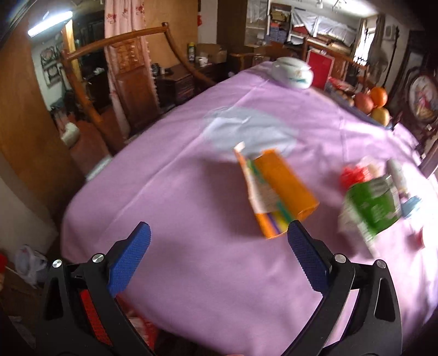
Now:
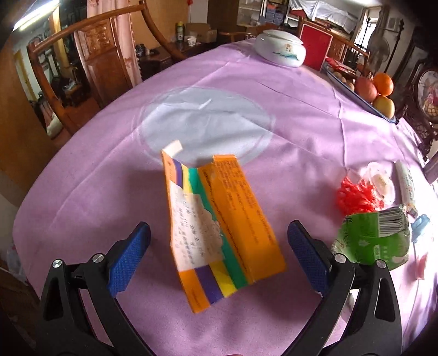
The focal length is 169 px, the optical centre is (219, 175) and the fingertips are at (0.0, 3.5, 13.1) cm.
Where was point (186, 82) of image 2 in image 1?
[227, 102]
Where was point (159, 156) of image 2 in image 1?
[226, 152]
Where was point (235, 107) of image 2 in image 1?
[268, 122]
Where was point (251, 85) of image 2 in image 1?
[275, 106]
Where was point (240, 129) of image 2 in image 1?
[274, 137]
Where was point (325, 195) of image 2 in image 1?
[333, 179]
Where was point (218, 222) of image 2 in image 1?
[273, 189]
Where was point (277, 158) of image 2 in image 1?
[301, 156]
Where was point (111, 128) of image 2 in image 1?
[179, 132]
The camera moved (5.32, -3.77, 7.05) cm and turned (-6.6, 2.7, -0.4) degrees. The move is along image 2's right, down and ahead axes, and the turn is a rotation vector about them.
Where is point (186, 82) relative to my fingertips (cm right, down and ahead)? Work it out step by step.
Same point in image 1: (227, 102)
Lens distortion: too large to triangulate
Depth by eye ~ 22.9 cm
Right of the camera ~ -5.1 cm
Down from the camera ~ -14.4 cm
From the fingertips = (right, down, depth) - fingertips = (-5.1, -14.4, 22.9) - (0.0, 3.5, 13.1) = (-5.1, -17.9, 9.8) cm
If I closed now, would that point be between the fingertips? no
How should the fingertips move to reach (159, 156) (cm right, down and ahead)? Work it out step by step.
Same point in image 1: (226, 152)
Lens distortion: small
Without the rotation = (226, 152) rotated by (6.6, -2.7, 0.4) degrees = (218, 132)
Disparity in x = 218 - 159 = 59 px
Pixels from centre = 218 - 219 = -1 px
Depth = (focal length * move right - pixels from centre * move ahead) / disparity = (169 * 5.32 - (-1) * 7.05) / 59 = (899.08 - (-7.05)) / 59 = 906.13 / 59 = 15.4 cm
Right of the camera ~ -5.8 cm
Down from the camera ~ -1.8 cm
From the fingertips = (right, down, depth) - fingertips = (-5.8, -1.8, 15.4) - (0.0, 3.5, 13.1) = (-5.8, -5.3, 2.3) cm
If I closed now, would that point be between the fingertips? no
